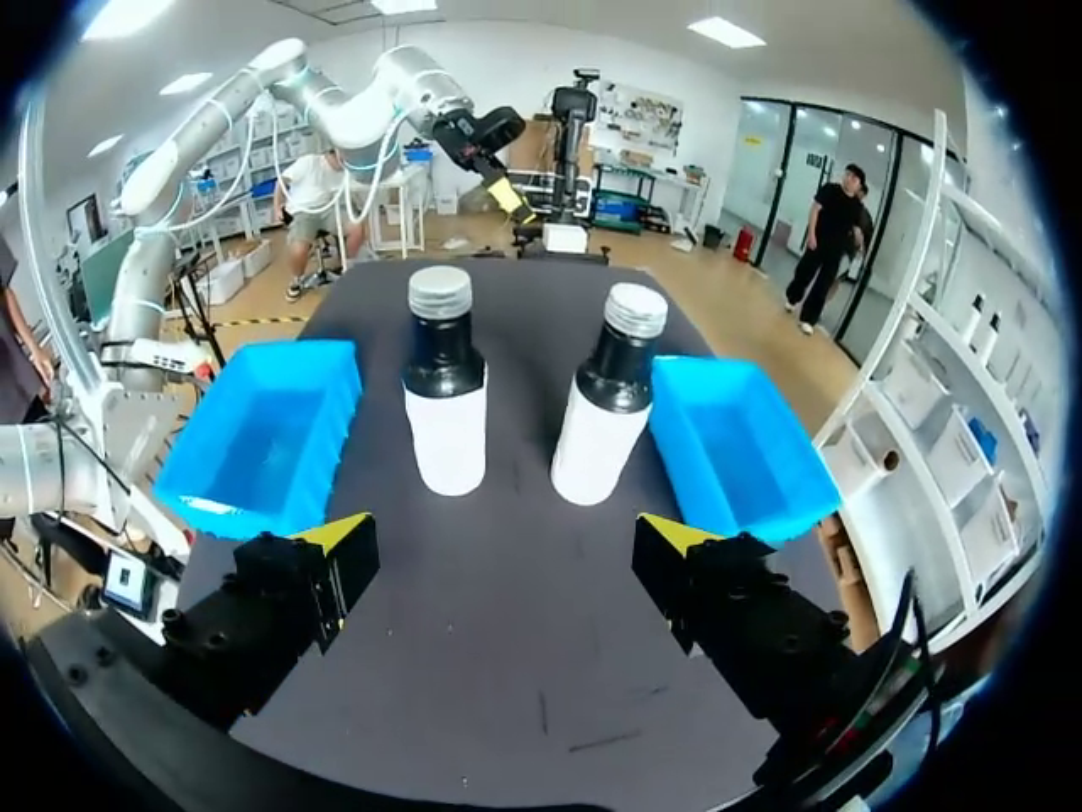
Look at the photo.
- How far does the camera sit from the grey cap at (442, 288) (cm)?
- 19.9 cm.
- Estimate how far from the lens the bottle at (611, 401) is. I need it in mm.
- 242 mm.
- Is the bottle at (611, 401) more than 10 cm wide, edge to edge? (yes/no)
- No.
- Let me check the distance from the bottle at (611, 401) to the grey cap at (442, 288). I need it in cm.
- 13.4 cm.
